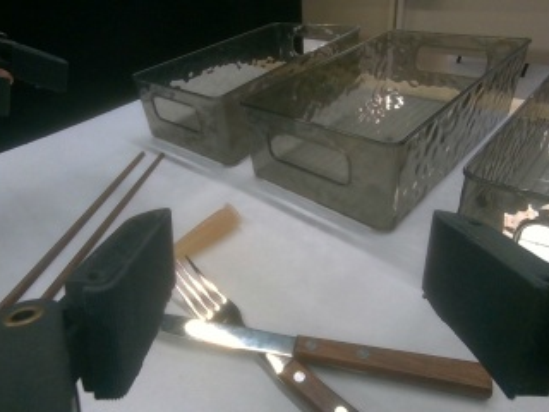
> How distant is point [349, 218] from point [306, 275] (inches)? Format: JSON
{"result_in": 2.7}
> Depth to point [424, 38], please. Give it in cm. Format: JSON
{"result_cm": 43.8}
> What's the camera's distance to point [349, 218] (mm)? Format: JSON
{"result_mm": 303}
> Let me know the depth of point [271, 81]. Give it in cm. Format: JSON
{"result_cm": 38.5}
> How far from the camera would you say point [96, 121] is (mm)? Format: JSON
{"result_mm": 527}
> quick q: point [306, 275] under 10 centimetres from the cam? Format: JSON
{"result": false}
